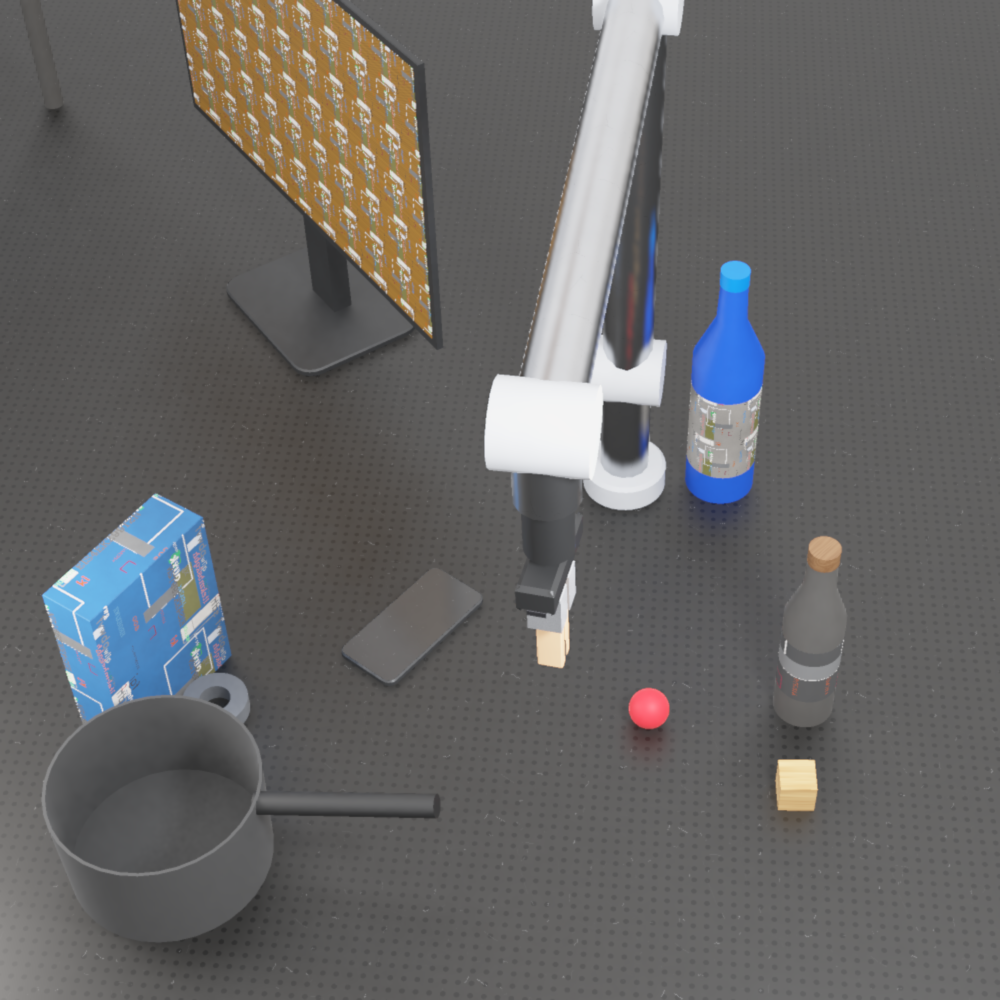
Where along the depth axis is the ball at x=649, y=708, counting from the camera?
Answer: The depth is 181 centimeters.
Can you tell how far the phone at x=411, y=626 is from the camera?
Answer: Its depth is about 193 centimeters.
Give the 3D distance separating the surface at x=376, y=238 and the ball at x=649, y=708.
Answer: Close to 62 centimeters.
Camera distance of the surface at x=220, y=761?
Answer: About 179 centimeters.
